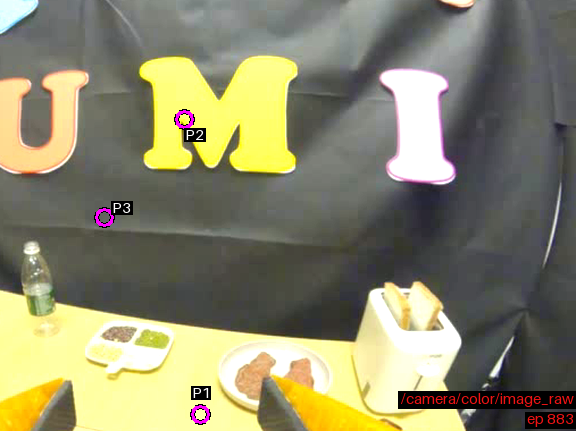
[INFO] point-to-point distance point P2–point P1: 0.720 metres.
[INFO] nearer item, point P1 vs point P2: Point P1.
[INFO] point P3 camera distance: 0.846 metres.
